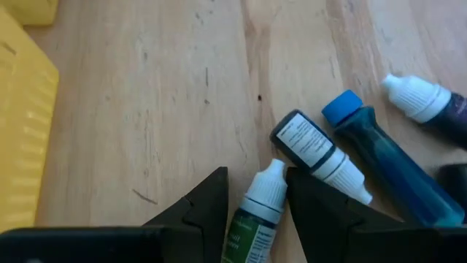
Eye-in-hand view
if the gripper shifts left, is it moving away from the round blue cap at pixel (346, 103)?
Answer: Yes.
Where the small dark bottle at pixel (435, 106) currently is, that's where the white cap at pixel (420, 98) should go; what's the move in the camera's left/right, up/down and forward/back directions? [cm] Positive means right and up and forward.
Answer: [0.5, -0.3, -0.1]
